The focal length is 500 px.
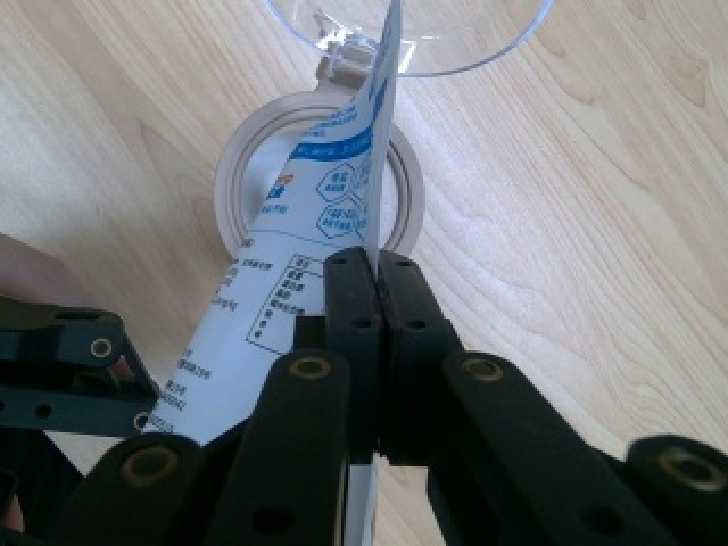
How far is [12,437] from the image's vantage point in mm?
251

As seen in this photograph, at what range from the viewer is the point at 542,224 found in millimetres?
304

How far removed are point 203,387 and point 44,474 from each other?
21.8 cm

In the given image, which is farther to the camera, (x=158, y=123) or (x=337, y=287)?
(x=158, y=123)

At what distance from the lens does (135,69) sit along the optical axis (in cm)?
24.8

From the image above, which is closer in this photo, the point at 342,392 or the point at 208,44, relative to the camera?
the point at 342,392

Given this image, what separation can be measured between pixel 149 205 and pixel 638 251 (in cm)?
29.1

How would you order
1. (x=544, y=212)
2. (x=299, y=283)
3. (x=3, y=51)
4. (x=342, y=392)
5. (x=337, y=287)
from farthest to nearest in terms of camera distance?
(x=544, y=212) → (x=3, y=51) → (x=299, y=283) → (x=337, y=287) → (x=342, y=392)

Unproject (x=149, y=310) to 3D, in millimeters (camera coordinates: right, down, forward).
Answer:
(-115, 20, 255)

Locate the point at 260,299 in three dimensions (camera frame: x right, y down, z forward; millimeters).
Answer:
(-26, 7, 123)

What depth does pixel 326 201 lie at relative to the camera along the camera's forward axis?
14.1 cm

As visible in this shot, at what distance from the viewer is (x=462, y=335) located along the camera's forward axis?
0.296 metres

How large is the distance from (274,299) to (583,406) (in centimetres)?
26.2

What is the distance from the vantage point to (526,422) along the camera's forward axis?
0.207ft

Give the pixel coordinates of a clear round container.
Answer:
[412, 35]

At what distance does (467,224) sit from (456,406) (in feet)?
0.768

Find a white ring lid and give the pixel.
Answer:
(235, 192)

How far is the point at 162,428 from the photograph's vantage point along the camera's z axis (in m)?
0.107

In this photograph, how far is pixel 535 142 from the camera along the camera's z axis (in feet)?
0.985
